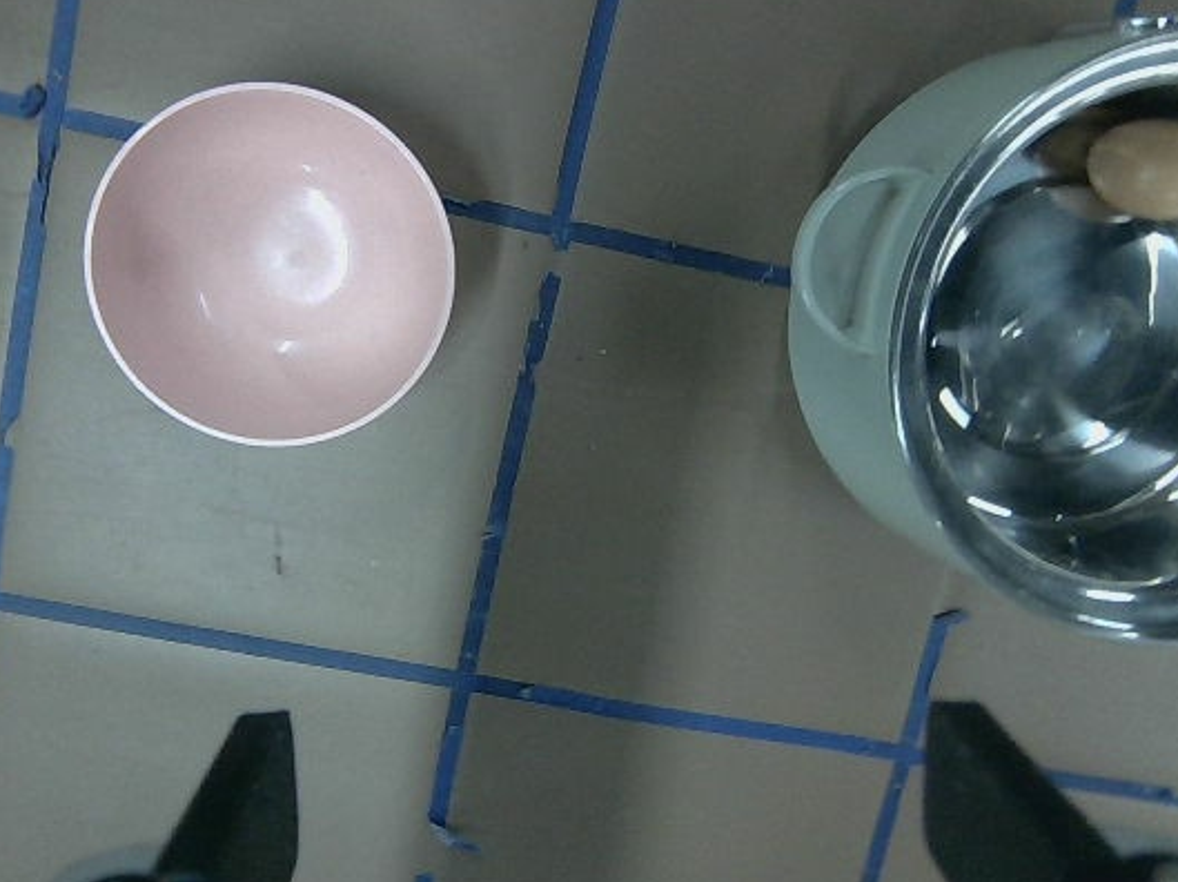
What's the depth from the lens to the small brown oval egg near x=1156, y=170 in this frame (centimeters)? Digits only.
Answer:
41.5
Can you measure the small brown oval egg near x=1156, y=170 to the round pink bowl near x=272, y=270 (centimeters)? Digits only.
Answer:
38.4
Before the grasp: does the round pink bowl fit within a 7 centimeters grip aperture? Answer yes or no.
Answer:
No.
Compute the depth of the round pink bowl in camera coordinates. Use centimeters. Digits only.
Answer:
48.9
